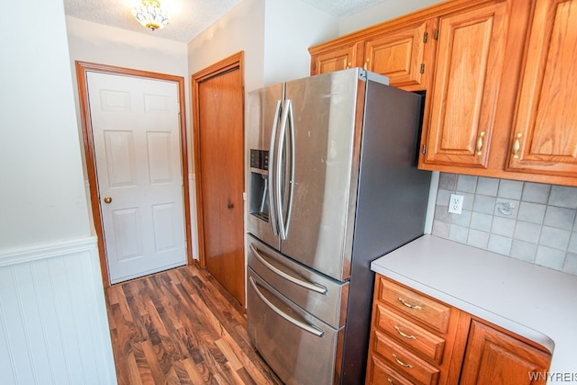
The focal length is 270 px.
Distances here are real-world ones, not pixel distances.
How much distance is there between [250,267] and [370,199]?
3.25ft

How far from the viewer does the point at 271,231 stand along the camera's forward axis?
1.59m

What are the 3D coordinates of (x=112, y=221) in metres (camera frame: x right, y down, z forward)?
(-1.68, 0.28, 2.56)

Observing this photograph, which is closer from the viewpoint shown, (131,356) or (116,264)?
(131,356)

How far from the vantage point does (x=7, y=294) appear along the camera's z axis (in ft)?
3.50

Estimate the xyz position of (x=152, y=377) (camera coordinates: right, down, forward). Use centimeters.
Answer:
(-85, 115, 168)

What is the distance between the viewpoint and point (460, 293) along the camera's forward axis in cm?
109

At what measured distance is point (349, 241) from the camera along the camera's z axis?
3.97 ft

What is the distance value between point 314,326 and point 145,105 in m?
2.45

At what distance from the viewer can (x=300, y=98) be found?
1.27 metres

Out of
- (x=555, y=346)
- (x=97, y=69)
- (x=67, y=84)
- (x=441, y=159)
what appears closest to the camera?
(x=555, y=346)

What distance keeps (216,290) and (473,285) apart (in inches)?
85.1

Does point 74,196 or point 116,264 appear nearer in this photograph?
point 74,196

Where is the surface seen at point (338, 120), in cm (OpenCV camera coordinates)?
(21, -30, 113)

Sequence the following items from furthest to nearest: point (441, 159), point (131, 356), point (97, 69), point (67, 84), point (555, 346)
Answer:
1. point (97, 69)
2. point (131, 356)
3. point (441, 159)
4. point (67, 84)
5. point (555, 346)

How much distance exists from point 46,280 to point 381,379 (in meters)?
1.63

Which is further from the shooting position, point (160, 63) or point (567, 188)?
point (160, 63)

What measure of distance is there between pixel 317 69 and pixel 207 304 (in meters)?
2.15

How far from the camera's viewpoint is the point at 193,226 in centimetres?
304

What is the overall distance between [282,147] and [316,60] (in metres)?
0.91

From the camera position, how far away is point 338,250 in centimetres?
121

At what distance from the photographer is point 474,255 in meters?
1.44

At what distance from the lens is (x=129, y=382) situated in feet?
5.36
